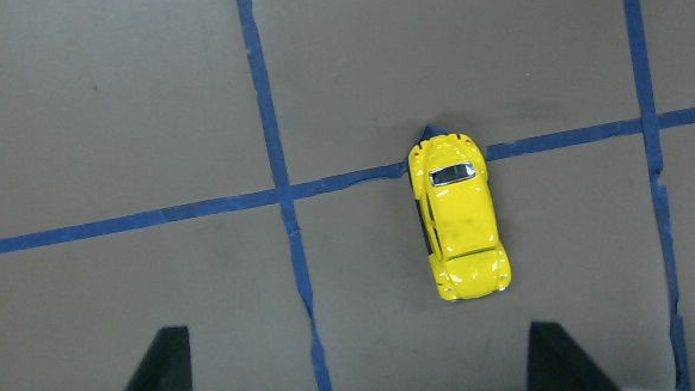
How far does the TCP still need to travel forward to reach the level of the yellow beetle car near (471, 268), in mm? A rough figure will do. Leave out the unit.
177
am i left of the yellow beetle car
yes
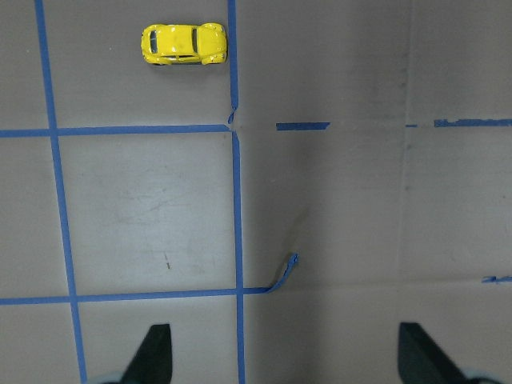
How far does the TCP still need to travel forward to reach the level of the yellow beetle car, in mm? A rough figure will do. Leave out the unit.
308
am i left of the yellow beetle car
no
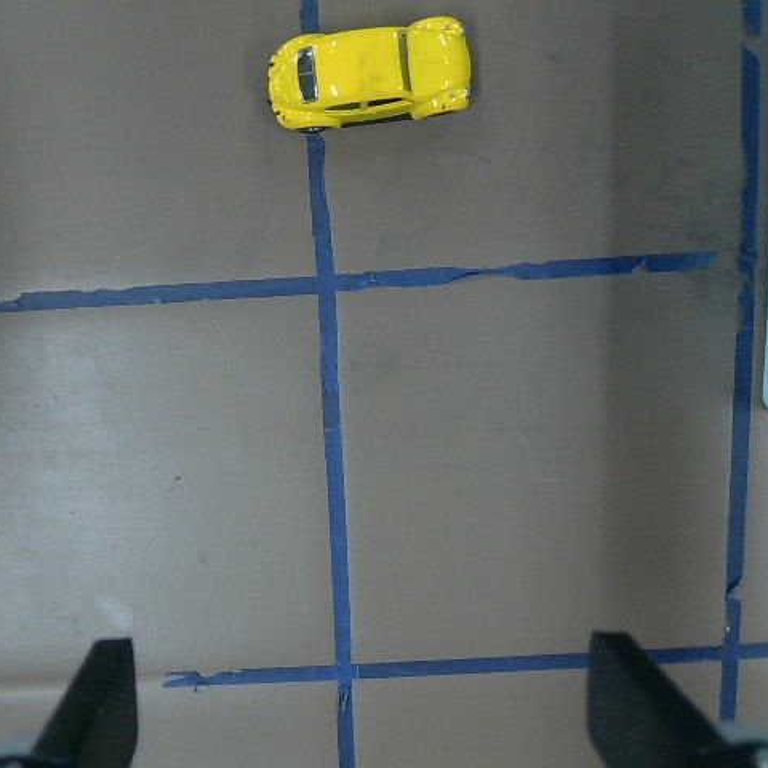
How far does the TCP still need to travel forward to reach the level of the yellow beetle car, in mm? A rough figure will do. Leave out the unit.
227
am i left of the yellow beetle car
yes
